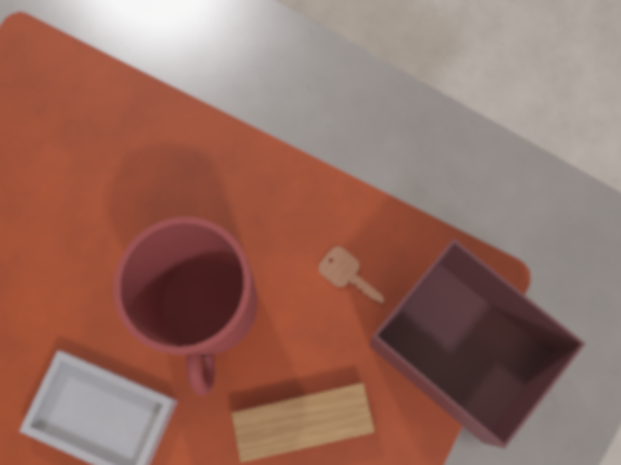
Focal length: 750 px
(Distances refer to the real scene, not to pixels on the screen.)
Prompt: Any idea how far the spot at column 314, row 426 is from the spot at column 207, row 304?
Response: ~13.0 centimeters.

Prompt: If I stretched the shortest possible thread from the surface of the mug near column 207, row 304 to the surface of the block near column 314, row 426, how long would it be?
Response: ~2.7 centimeters.

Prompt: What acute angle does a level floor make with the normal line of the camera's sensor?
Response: ~76 degrees.

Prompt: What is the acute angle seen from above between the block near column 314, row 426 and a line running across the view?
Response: ~12 degrees.

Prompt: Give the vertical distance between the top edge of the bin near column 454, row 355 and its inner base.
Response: ~8.2 centimeters.

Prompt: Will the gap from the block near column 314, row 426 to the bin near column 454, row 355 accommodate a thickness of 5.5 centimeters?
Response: No.

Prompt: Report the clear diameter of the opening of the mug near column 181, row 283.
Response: ~8.6 centimeters.

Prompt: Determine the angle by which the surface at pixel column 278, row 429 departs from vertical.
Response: ~90 degrees.

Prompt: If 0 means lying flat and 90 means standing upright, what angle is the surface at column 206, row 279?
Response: ~0 degrees.

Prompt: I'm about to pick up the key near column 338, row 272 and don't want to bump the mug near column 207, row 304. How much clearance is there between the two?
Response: ~5.4 centimeters.

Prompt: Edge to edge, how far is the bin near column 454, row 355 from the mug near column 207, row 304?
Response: ~8.9 centimeters.

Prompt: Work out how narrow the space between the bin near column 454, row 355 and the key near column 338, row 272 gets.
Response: ~1.4 centimeters.

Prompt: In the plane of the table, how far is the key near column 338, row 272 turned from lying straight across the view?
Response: ~40 degrees.

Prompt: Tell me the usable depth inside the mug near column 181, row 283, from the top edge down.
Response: ~9.8 centimeters.

